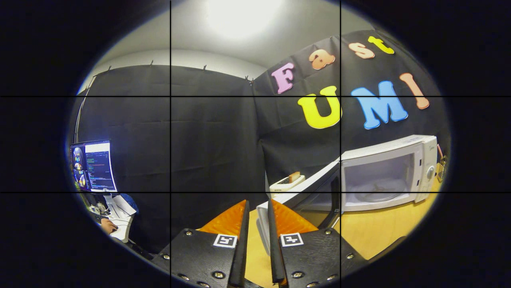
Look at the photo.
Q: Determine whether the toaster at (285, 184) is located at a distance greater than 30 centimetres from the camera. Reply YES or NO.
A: YES
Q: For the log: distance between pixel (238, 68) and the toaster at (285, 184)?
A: Straight line: 204.6 centimetres.
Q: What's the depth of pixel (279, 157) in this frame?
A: Roughly 109.8 centimetres.
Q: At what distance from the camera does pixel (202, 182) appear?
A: It's about 80.9 centimetres away.
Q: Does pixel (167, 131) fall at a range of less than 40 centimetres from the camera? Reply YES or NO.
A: NO
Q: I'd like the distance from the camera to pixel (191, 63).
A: 119.3 centimetres or so.
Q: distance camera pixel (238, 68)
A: 167.8 centimetres from the camera.
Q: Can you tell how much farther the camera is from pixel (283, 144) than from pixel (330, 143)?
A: 28.2 centimetres more distance.
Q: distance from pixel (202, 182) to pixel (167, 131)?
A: About 46.3 centimetres, straight-line.
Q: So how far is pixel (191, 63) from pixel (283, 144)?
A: 169.4 centimetres
